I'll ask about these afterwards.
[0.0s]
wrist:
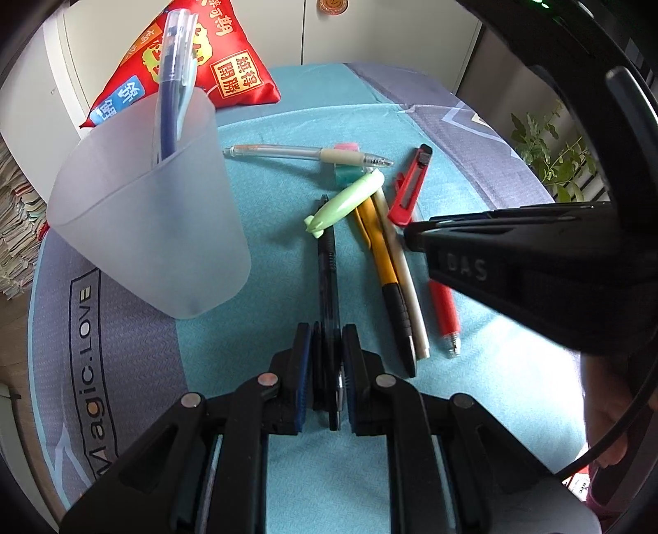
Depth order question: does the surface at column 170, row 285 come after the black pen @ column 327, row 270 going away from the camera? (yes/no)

No

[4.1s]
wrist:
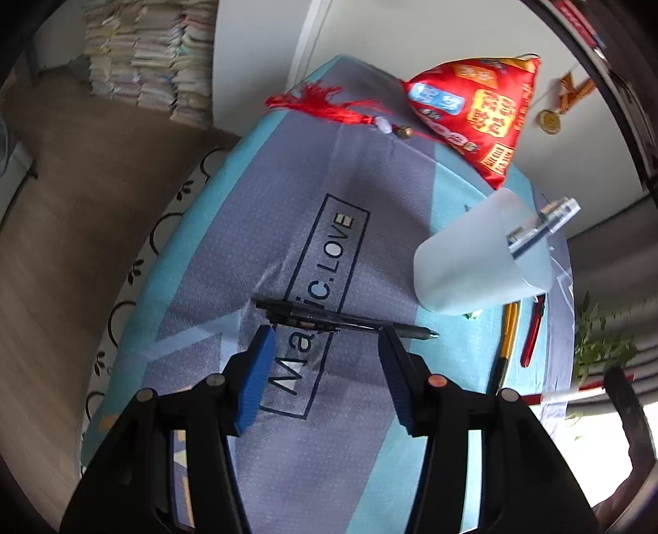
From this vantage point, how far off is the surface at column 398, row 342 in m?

0.102 m

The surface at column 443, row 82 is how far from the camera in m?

0.183 m

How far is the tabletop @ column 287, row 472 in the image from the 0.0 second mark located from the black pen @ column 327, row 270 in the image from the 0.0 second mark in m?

0.110 m

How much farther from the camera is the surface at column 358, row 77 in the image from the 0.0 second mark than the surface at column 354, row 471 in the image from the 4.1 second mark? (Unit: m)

0.149 m

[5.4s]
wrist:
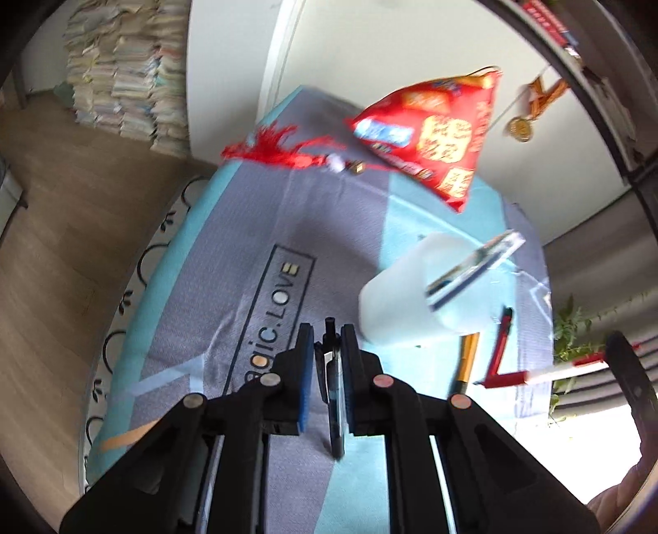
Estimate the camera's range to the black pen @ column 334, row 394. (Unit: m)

0.131 m

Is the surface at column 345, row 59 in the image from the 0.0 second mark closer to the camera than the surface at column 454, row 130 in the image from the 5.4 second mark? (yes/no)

No

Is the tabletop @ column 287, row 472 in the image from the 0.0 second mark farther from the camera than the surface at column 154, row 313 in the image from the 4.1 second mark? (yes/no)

No

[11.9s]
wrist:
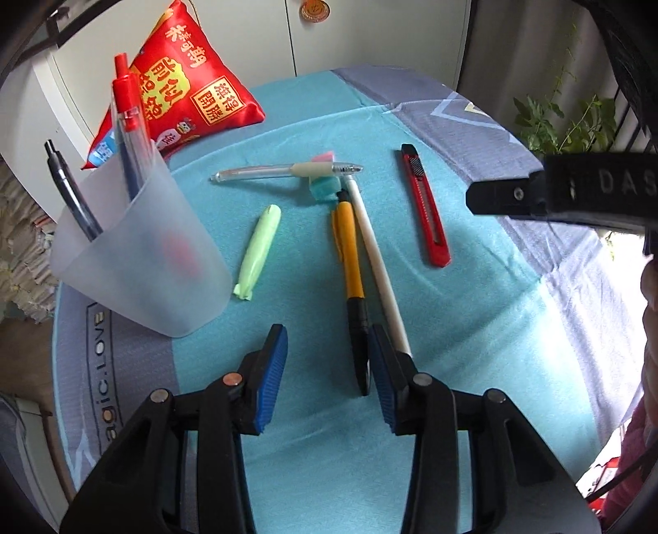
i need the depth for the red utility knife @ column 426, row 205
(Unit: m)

0.169 m

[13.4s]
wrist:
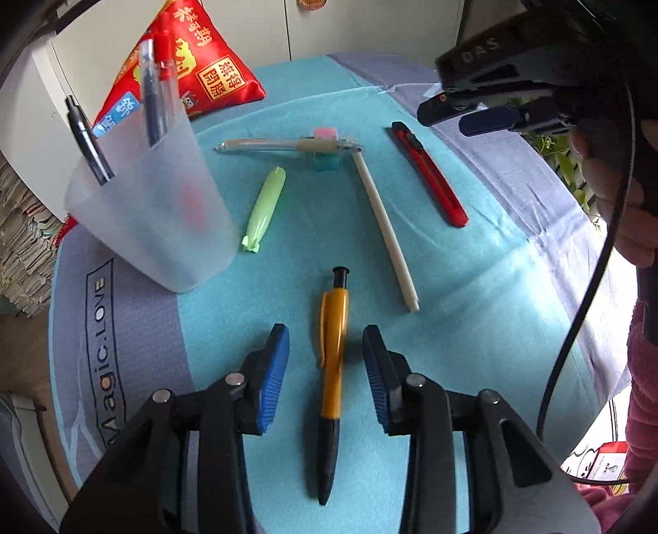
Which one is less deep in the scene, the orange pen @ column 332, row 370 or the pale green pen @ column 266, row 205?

The orange pen

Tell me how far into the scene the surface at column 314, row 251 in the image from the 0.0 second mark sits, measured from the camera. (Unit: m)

0.151 m

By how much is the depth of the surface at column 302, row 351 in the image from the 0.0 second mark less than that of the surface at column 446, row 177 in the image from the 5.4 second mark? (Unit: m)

0.183 m

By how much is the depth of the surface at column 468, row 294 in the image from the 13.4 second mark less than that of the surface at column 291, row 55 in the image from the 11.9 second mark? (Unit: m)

0.282 m

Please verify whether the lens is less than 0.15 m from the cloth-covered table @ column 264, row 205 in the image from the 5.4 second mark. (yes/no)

No

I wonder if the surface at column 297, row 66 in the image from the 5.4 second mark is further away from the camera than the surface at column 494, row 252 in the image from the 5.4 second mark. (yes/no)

Yes

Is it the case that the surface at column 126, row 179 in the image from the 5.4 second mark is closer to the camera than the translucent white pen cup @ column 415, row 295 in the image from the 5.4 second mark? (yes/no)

No

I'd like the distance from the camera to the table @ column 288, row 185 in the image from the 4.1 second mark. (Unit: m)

0.186 m

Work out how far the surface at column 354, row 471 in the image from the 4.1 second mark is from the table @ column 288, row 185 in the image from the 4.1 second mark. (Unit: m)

0.220 m

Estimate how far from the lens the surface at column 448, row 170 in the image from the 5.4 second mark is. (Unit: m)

0.266 m

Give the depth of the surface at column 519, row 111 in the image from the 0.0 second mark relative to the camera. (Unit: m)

0.481 m

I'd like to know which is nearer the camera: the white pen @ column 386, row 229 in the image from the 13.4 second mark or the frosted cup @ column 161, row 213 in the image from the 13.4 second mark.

The frosted cup

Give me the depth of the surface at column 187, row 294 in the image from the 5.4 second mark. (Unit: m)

0.178 m

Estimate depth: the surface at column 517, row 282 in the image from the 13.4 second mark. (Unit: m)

0.140 m

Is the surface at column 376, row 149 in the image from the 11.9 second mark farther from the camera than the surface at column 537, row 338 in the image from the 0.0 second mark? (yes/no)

Yes

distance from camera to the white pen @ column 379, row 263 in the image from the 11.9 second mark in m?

0.148 m

